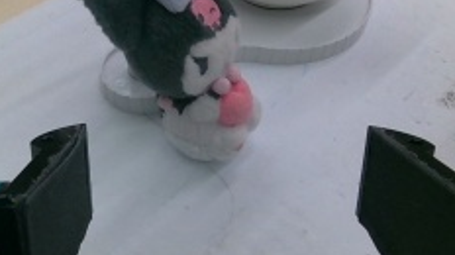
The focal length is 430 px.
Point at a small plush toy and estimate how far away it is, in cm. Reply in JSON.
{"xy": [167, 20], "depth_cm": 19.8}
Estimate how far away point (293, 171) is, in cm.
25.9
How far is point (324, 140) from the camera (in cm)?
27.4
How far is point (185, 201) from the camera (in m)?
0.24
